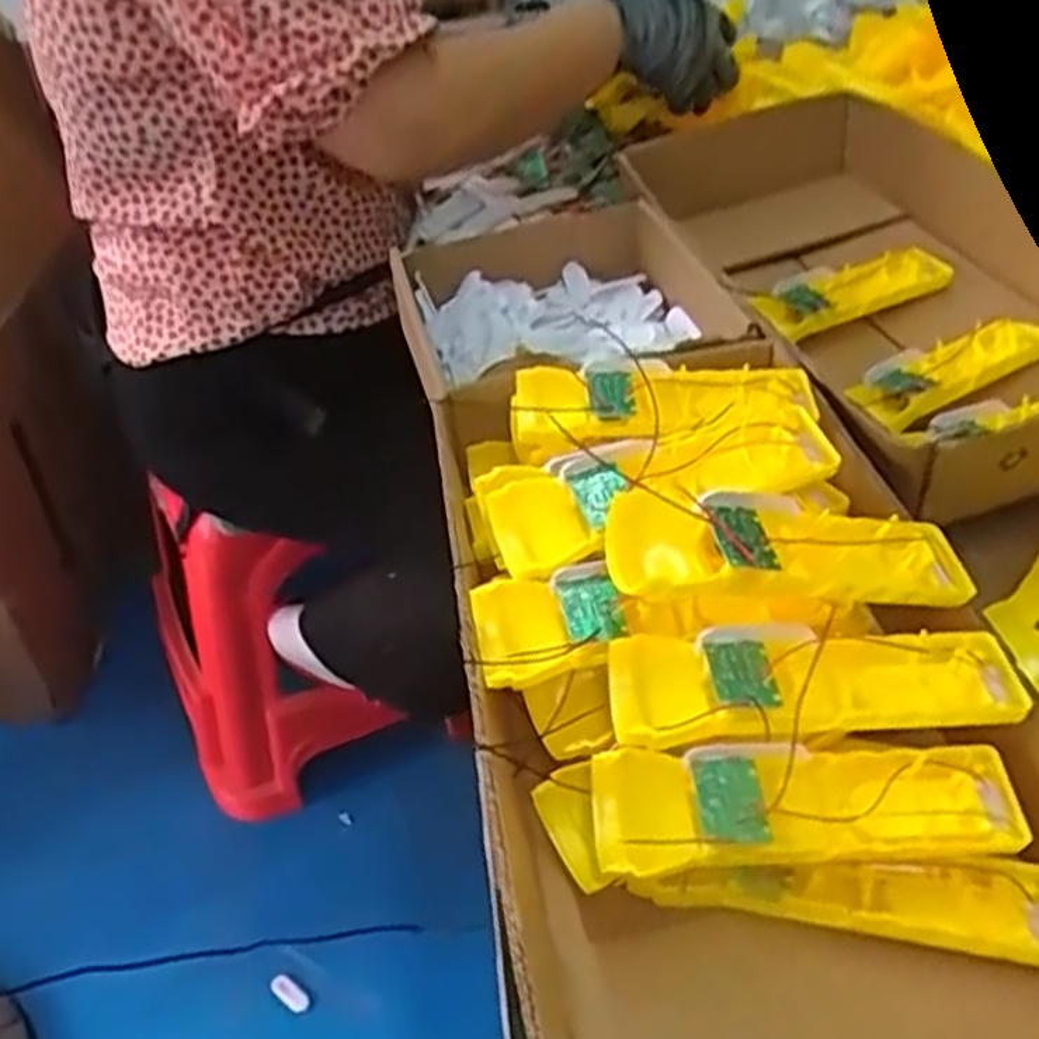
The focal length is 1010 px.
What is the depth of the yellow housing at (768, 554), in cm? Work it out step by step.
Opposite edges: (605, 549), (961, 561)
Physical size ~ 15.6 cm
Apparent size = sqrt((961 - 605)**2 + (561 - 549)**2) = 356 px
Distance from the camera = focal length * physical size / apparent size = 1010 * 15.6 / 356 = 44.3 cm
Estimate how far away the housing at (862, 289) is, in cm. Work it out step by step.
Opposite edges: (766, 320), (939, 257)
Physical size ~ 12.9 cm
Apparent size = sqrt((939 - 766)**2 + (320 - 257)**2) = 184 px
Distance from the camera = focal length * physical size / apparent size = 1010 * 12.9 / 184 = 70.8 cm
